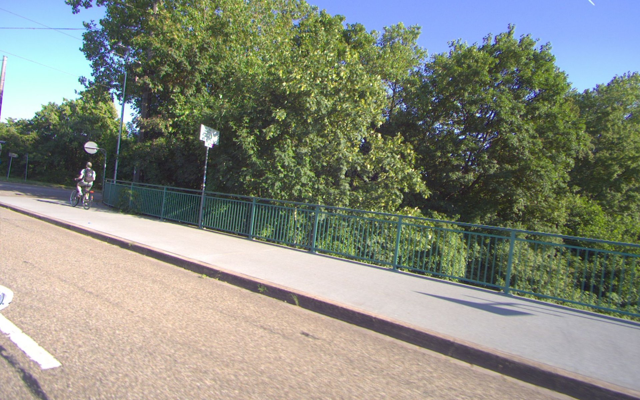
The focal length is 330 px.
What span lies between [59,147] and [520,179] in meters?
47.8

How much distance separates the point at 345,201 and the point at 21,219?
9.74 m

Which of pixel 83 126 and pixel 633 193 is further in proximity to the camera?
pixel 83 126

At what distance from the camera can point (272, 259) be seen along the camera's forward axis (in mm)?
7602

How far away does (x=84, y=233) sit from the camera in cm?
870

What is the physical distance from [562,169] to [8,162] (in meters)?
53.9

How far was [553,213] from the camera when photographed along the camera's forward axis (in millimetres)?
20378

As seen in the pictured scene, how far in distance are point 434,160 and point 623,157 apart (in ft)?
60.6

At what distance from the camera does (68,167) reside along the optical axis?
42.8m

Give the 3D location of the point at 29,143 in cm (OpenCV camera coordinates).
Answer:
(-3584, -770, 4042)

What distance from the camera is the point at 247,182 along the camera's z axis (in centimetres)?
1104

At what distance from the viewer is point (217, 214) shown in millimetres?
13195

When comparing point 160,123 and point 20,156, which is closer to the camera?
point 160,123

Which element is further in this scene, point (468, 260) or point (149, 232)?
point (468, 260)

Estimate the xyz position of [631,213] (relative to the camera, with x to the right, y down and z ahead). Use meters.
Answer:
(26.42, 0.35, 28.04)

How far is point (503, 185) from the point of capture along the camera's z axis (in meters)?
20.8

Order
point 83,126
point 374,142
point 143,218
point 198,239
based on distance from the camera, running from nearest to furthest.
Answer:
1. point 198,239
2. point 374,142
3. point 143,218
4. point 83,126

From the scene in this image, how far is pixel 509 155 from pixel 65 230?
26.4 metres

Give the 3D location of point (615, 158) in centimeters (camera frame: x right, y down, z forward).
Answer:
(2498, -409, 2790)

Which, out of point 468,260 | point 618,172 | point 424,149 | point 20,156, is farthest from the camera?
point 20,156

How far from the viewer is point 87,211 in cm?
1300

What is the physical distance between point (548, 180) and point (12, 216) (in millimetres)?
24622

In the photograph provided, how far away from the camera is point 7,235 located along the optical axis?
7.29 metres
